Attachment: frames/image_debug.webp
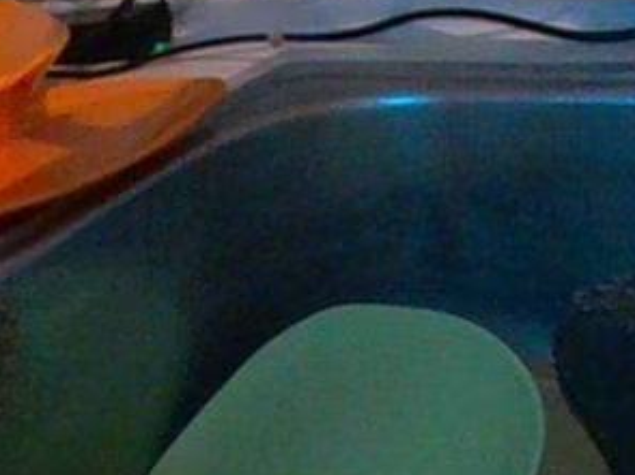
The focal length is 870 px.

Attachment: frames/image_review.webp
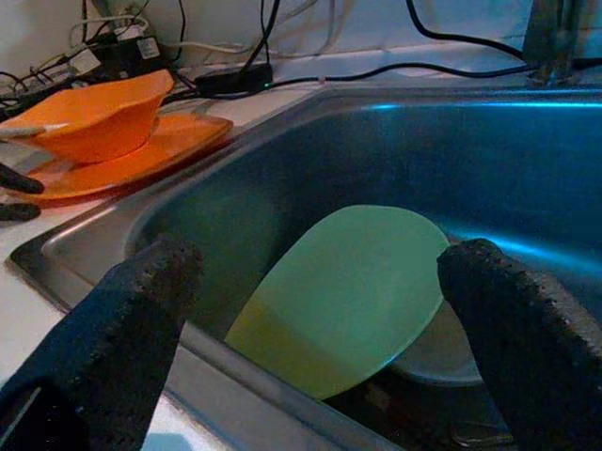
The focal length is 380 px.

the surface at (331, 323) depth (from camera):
32 cm
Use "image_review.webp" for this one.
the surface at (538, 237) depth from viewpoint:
41 cm
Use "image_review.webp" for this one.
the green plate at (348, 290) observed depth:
34 cm
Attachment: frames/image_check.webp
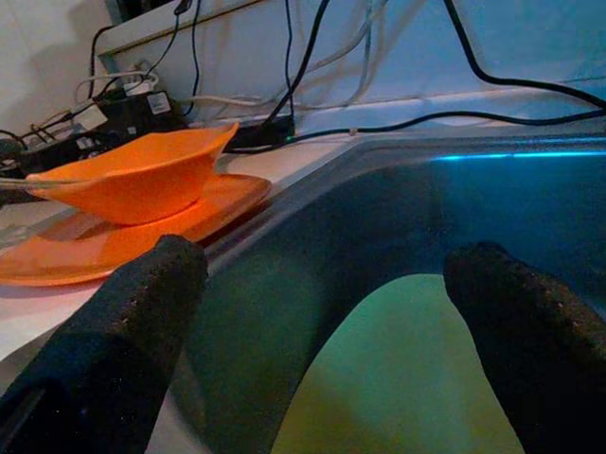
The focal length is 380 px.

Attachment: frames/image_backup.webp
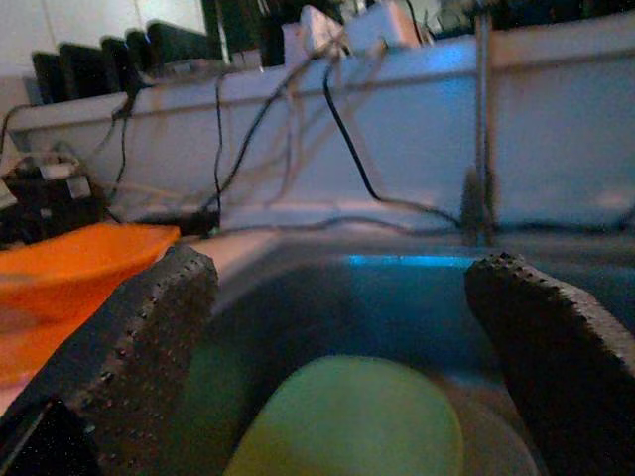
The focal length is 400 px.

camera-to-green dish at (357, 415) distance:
37 cm
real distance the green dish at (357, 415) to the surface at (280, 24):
55 cm
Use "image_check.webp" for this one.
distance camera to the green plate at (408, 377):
28 cm
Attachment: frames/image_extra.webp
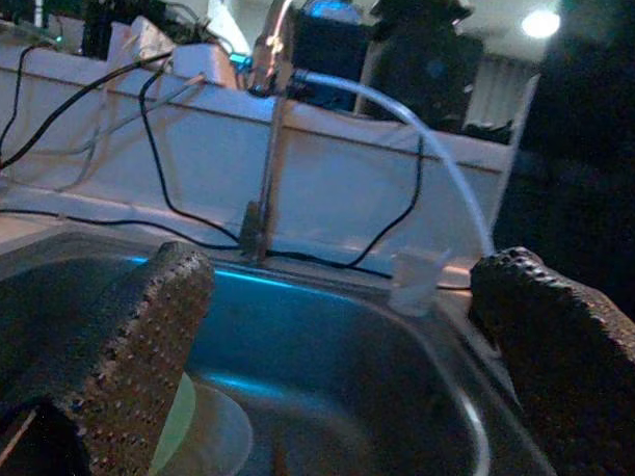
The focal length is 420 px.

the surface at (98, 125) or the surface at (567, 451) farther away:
the surface at (98, 125)
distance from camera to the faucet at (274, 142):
57 cm
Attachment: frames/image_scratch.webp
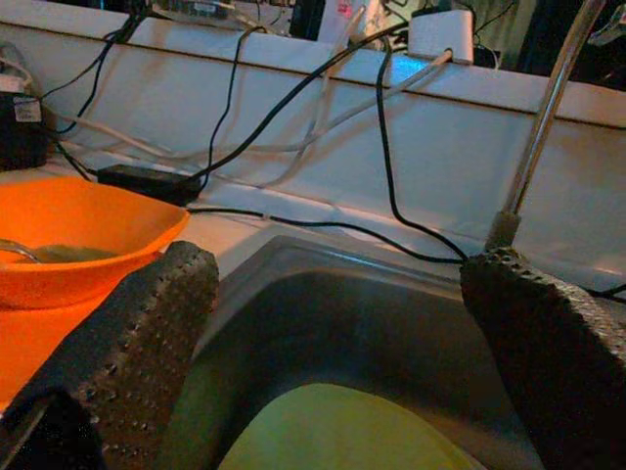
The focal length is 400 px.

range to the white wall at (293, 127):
52 cm
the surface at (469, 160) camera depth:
48 cm
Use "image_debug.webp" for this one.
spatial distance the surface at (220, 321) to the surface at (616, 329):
42 cm
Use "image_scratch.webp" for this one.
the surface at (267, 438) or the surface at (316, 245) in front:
the surface at (267, 438)
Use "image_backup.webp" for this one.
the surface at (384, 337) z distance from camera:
51 cm
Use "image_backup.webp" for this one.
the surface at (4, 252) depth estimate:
43 cm
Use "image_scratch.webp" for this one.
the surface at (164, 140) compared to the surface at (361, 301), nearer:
the surface at (361, 301)
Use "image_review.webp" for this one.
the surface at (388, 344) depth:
26 cm
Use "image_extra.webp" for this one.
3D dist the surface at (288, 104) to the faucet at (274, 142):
6 cm
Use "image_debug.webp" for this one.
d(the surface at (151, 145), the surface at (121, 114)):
7 cm
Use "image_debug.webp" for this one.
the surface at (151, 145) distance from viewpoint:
45 cm
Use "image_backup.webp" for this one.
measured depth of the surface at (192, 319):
9 cm
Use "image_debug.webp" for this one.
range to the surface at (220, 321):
50 cm
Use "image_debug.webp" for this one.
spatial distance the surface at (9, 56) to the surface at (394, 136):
24 cm
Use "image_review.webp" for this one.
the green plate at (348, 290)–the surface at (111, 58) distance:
69 cm
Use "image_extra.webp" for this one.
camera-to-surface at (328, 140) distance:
61 cm
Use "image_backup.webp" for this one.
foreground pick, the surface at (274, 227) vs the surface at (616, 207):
the surface at (616, 207)
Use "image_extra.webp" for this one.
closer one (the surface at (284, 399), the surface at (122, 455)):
the surface at (122, 455)
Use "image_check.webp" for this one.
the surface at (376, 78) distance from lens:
50 cm
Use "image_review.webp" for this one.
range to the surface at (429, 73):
49 cm
